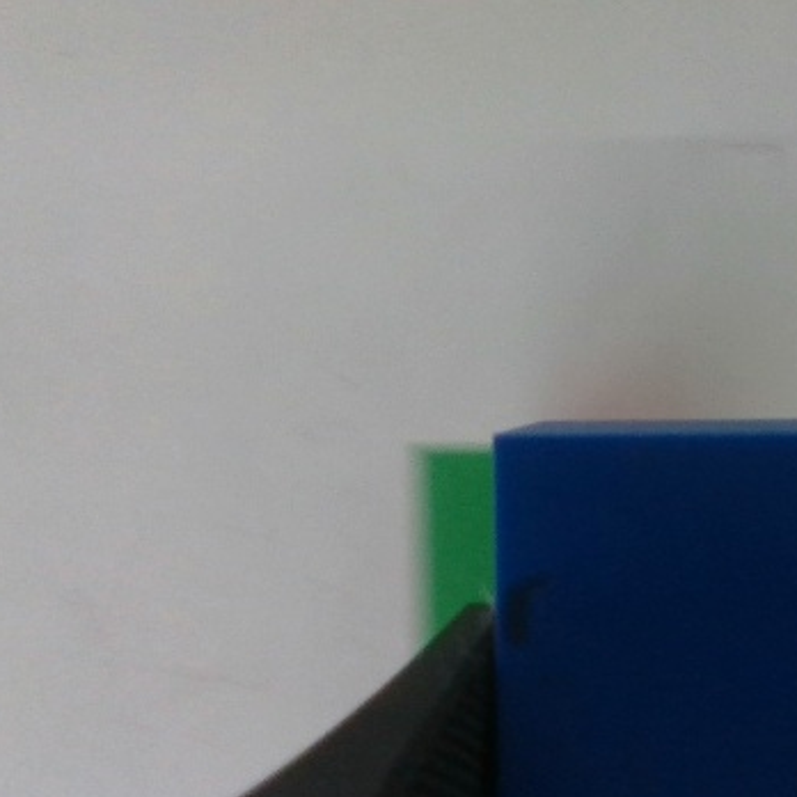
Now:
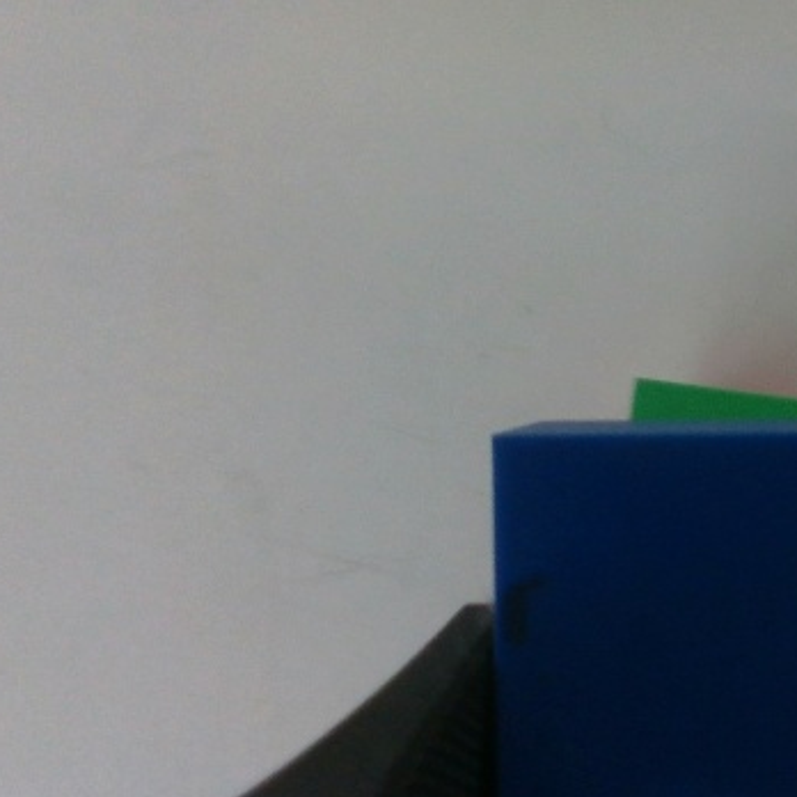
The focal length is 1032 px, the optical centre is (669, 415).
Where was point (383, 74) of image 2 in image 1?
[175, 155]
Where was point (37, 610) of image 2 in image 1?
out of view
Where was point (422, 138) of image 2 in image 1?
[222, 216]
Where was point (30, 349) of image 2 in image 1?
out of view
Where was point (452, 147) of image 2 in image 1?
[254, 222]
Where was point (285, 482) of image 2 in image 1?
[110, 597]
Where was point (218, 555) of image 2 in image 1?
[46, 685]
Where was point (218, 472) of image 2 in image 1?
[38, 596]
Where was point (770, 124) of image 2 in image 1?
[584, 160]
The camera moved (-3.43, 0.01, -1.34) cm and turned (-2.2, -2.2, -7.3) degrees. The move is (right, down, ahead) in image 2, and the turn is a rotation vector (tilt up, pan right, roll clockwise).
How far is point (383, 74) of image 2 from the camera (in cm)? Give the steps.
Same point in image 1: (175, 155)
Lens distortion: small
With the camera's turn undone = (175, 155) rotated by (2.2, 2.2, 7.3) degrees = (256, 59)
Parallax in x = 256 - 383 = -127 px
Pixels from centre = 256 - 669 = -413 px
Depth = (focal length * move right - pixels from centre * move ahead) / parallax = (1032 * (-3.43) - (-413) * (-1.34)) / (-127) = (-3539.76 - 553.42) / (-127) = -4093.18 / (-127) = 32.2 cm
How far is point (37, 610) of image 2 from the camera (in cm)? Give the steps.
Same point in image 1: out of view, so can't triangulate
Depth by eye: about 30.9 cm
